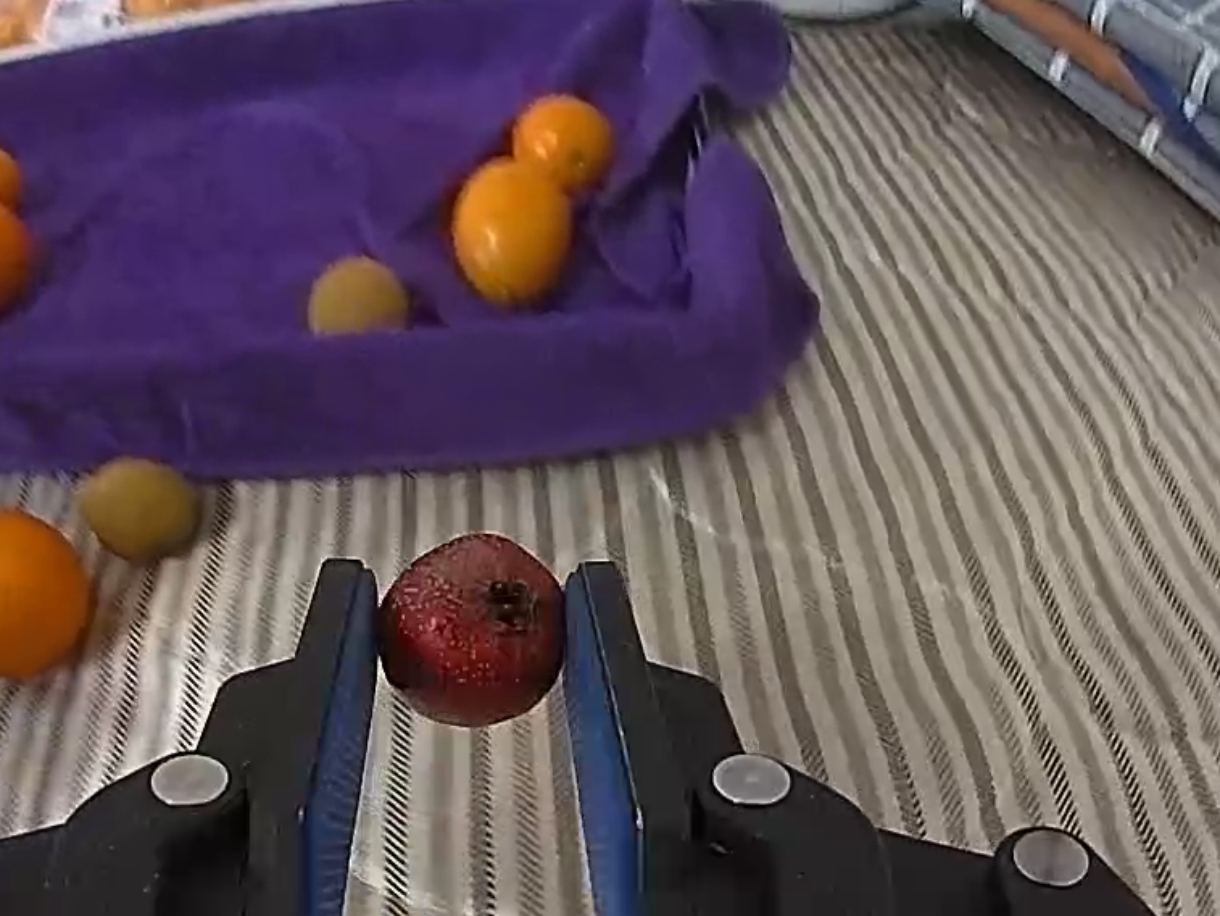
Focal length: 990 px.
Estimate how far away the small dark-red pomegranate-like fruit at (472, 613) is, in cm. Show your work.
Physical size ≈ 2.3 cm
Opposite edges: (472, 532), (472, 728)
Size in pixels = 728 − 532 = 196 px
Depth = focal length × physical size / size in pixels = 990 × 2.3 / 196 = 11.6 cm
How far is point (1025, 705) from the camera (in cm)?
16.9
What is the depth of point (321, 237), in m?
0.31
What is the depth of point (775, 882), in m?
0.06
